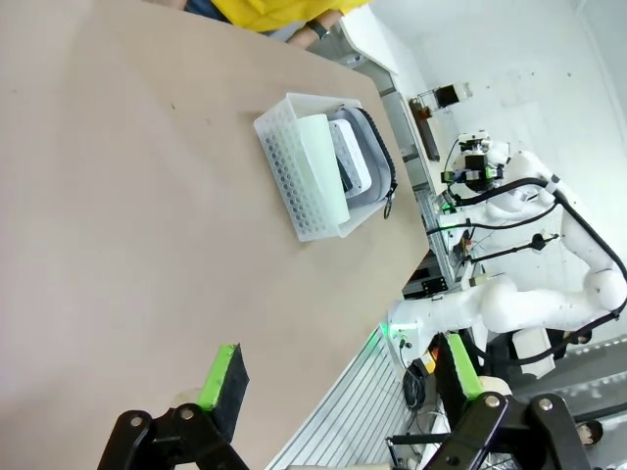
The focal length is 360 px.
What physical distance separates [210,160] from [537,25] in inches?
130.75

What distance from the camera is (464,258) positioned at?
201.9 cm

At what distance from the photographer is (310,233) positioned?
0.515 metres

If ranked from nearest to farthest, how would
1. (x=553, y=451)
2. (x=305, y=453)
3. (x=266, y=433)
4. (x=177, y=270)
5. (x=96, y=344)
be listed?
1. (x=553, y=451)
2. (x=96, y=344)
3. (x=177, y=270)
4. (x=266, y=433)
5. (x=305, y=453)

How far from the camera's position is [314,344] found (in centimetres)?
50.3

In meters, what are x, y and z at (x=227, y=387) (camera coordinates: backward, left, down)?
(-0.118, 0.031, 0.053)

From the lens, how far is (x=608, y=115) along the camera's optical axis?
2165 mm

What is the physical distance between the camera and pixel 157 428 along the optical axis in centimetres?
9.4

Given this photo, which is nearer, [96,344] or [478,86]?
[96,344]

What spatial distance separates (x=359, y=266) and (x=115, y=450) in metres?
0.613

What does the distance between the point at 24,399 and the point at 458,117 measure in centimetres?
324.1

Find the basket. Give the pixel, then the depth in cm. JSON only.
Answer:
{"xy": [294, 175], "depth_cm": 49.8}

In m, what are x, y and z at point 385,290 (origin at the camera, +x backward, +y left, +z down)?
(-0.753, -0.153, 0.108)

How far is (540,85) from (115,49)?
3.211 metres

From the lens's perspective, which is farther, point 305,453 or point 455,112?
point 455,112

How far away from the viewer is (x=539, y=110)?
2474 mm

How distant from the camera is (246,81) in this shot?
0.509m

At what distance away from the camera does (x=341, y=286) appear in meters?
0.605
